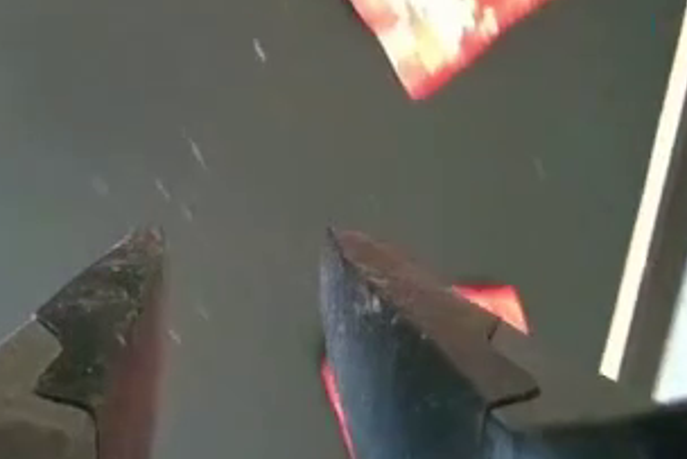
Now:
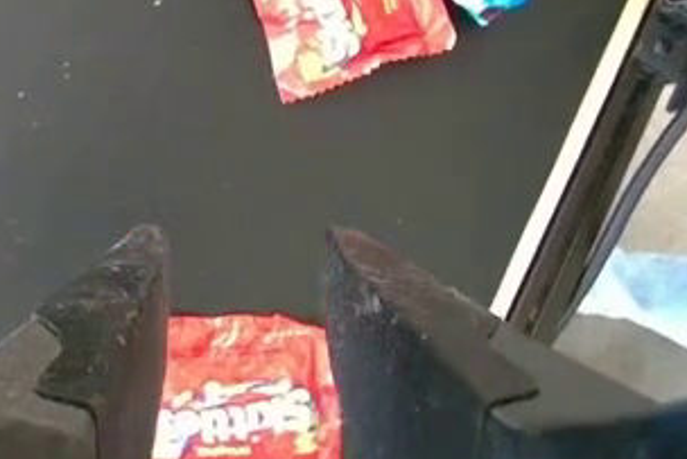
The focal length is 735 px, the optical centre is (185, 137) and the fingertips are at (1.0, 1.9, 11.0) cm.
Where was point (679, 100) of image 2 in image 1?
out of view
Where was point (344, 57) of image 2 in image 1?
[461, 32]
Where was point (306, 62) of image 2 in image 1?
[425, 52]
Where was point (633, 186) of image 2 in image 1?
out of view
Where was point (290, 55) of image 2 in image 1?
[407, 49]
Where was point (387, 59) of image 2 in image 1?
[503, 20]
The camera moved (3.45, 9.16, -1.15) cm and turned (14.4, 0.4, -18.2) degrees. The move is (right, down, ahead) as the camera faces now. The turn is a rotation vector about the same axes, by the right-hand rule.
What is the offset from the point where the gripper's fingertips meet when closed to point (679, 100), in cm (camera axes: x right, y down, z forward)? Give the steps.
In image 1: out of view, so can't triangulate
Estimated depth ≈ 28.8 cm
Right of the camera ≈ 19.6 cm
Down from the camera ≈ -1.5 cm
From the fingertips = (right, down, depth) - fingertips = (19.6, -1.5, 28.8) - (1.0, 1.9, 11.0) = (18.6, -3.4, 17.8) cm
Between the fingers? no
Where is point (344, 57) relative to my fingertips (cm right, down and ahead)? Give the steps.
In image 1: (461, 32)
Lens distortion: small
Corrected for the turn = (461, 32) rotated by (-14.4, -0.4, 18.2) degrees = (448, 306)
Parallax in y = 306 - 57 = 249 px
Pixels from centre = 306 - 137 = 169 px
Depth = (focal length × move down - pixels from centre × move ahead) / parallax = (735 × 9.16 - 169 × (-1.15)) / 249 = (6732.6 - (-194.35)) / 249 = 6926.95 / 249 = 27.8 cm
Right of the camera = (x - centre x) × depth / focal length = (344 - 185) × 27.8 / 735 = 6.0 cm
Down from the camera = (y - centre y) × depth / focal length = (57 - 137) × 27.8 / 735 = -3.0 cm
From the fingertips = (right, down, depth) - fingertips = (6.0, -3.0, 27.8) - (1.0, 1.9, 11.0) = (5.0, -4.9, 16.8) cm
Between the fingers? no
